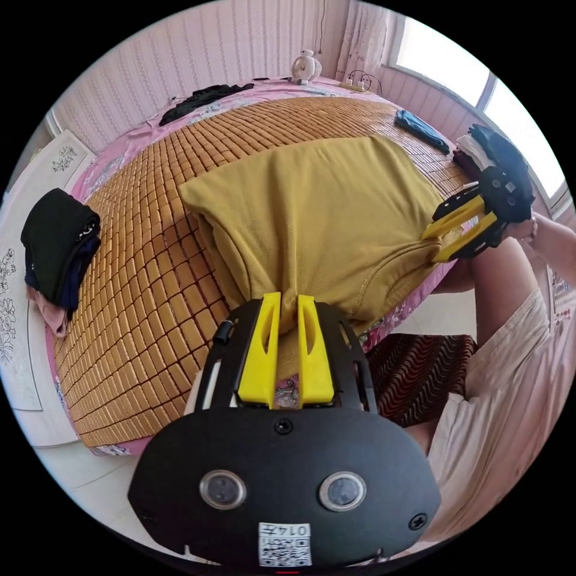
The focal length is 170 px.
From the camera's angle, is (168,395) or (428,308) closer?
(168,395)

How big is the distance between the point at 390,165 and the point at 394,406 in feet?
1.941

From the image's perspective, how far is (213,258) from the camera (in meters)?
0.239

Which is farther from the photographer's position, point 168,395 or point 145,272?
point 145,272

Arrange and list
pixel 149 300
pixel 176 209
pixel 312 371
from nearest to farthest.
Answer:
pixel 312 371 → pixel 149 300 → pixel 176 209

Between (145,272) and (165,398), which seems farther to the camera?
(145,272)

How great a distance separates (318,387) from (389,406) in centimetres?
47.7

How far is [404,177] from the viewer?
0.840ft

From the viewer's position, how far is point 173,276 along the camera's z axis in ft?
0.790

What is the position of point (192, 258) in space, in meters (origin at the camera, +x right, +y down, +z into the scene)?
(-0.164, -0.057, 0.251)

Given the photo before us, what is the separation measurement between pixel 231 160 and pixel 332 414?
485 mm

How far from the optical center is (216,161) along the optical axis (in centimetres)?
32.0

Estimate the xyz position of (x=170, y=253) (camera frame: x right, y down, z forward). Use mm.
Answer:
(-212, -70, 250)

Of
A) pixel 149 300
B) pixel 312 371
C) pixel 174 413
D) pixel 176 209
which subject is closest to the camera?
pixel 312 371

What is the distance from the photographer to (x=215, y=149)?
0.338m

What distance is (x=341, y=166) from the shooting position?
0.245m

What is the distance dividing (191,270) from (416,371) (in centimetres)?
57.6

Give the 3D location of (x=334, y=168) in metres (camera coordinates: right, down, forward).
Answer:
(0.077, -0.218, 0.242)

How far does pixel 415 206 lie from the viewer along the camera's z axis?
25.0 cm

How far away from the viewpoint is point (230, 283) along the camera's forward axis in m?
0.228

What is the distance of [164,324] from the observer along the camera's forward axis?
221mm

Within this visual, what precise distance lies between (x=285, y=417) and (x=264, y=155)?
1.093 ft
